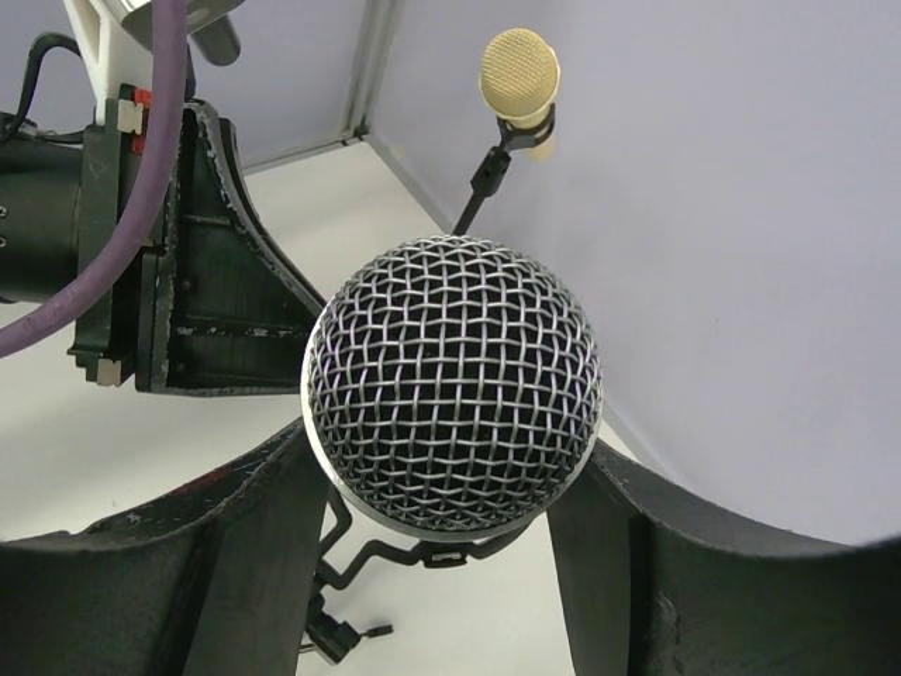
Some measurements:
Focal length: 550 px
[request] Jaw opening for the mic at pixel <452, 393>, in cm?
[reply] 6 cm.
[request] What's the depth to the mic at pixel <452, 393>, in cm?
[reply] 9 cm.
